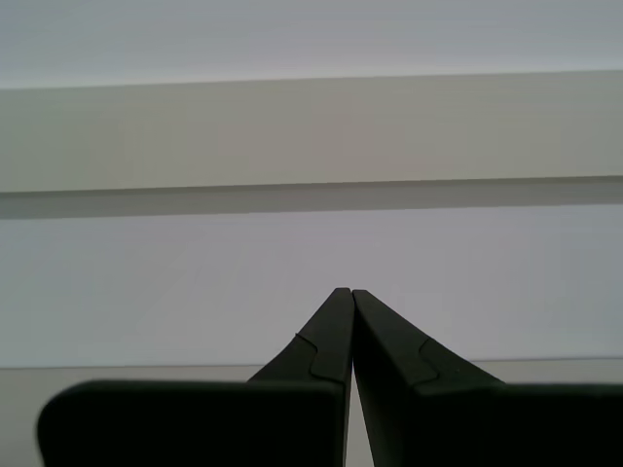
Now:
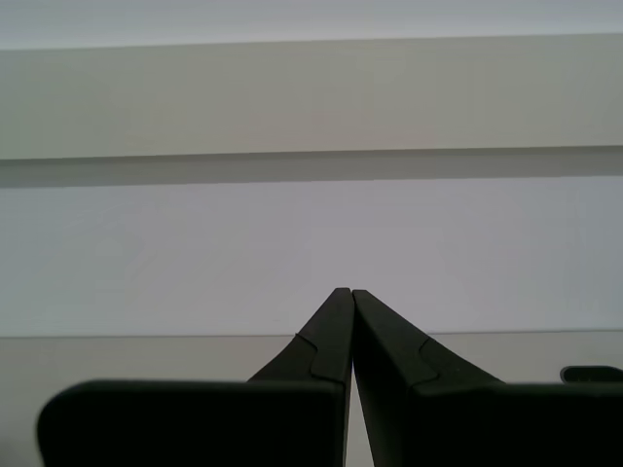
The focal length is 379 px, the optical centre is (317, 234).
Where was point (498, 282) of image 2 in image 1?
[501, 310]
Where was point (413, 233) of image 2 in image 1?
[414, 262]
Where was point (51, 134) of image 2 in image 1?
[46, 169]
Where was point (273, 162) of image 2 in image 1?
[272, 194]
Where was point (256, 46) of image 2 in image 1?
[253, 82]
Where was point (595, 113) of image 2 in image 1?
[599, 145]
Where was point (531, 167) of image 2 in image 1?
[534, 196]
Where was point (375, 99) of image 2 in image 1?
[375, 133]
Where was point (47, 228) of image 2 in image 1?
[44, 259]
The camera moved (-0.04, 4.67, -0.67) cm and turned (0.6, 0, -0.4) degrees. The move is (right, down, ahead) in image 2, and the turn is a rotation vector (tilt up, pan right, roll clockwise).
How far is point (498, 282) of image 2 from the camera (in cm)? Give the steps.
In image 1: (501, 310)
Lens distortion: small
Corrected for the turn = (501, 310) rotated by (-0.6, 0, 0.4) degrees = (501, 315)
Shift in y = 315 − 282 = 33 px
Pixels from centre = 315 − 234 = 81 px
Depth = (focal length × move down − pixels from centre × move ahead) ÷ shift = (379 × 4.67 − 81 × (-0.67)) ÷ 33 = (1769.93 − (-54.27)) ÷ 33 = 1824.2 ÷ 33 = 55.3 cm
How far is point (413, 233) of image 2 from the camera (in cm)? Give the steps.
In image 1: (414, 262)
Lens distortion: small
Corrected for the turn = (414, 262) rotated by (-0.6, 0, 0.4) degrees = (414, 267)
Shift in y = 267 − 233 = 34 px
Pixels from centre = 267 − 234 = 33 px
Depth = (focal length × move down − pixels from centre × move ahead) ÷ shift = (379 × 4.67 − 33 × (-0.67)) ÷ 34 = (1769.93 − (-22.11)) ÷ 34 = 1792.04 ÷ 34 = 52.7 cm
